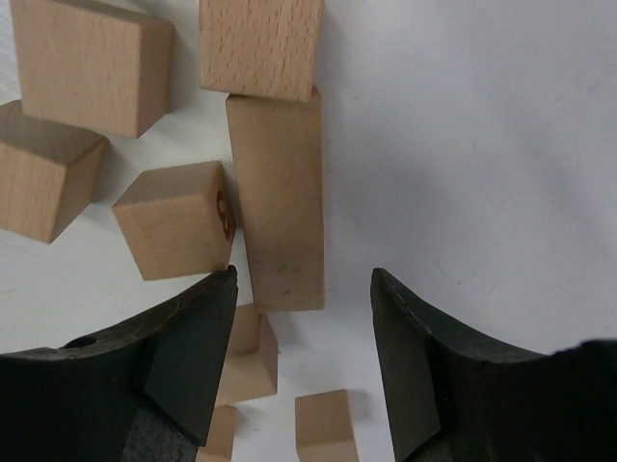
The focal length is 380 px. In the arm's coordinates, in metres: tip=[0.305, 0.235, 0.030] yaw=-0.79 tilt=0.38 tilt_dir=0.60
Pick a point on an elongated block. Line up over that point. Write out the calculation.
Elongated block: at (278, 202)
Where the gripper would land: (302, 276)
Gap right in the image ~ -0.008 m
Gap up in the image ~ 0.033 m
Image right, in the arm's axes = (cos(yaw), sin(yaw)) = (cos(-0.79), sin(-0.79)) = (0.704, -0.710)
Image up, in the arm's axes = (-sin(yaw), cos(yaw)) = (0.710, 0.704)
Move = gap right * image right + gap up * image up = -0.008 * (0.704, -0.710) + 0.033 * (0.710, 0.704) = (0.018, 0.029) m
New position = tip + move = (0.305, 0.235) + (0.018, 0.029) = (0.323, 0.264) m
Length of the move = sqrt(0.018**2 + 0.029**2) = 0.034 m
Lined up before moving (within 0.02 m)? 0.034 >= 0.02, so no
